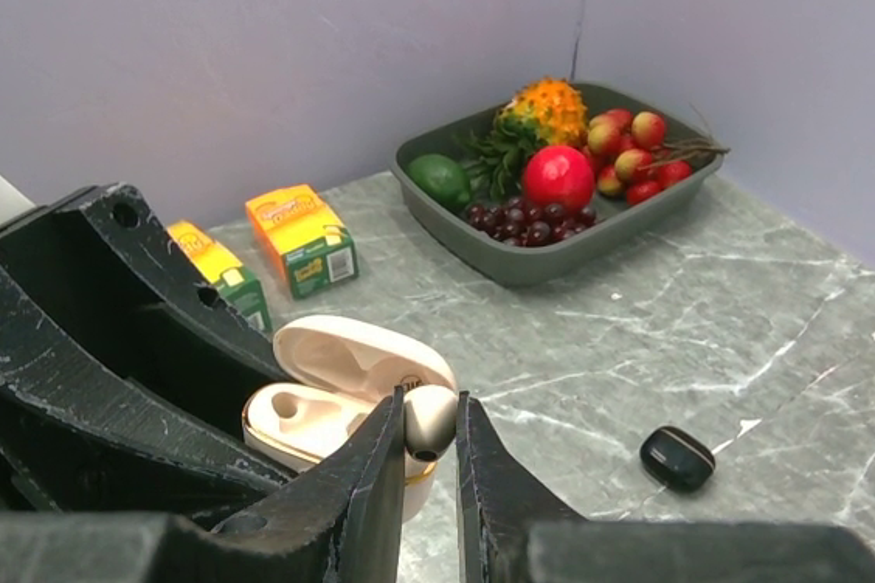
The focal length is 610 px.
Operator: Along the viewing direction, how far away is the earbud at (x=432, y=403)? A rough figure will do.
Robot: 14 cm
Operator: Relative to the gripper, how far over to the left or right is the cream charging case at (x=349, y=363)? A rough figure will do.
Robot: Left by 2 cm
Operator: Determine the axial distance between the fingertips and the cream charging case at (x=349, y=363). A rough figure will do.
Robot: 2 cm
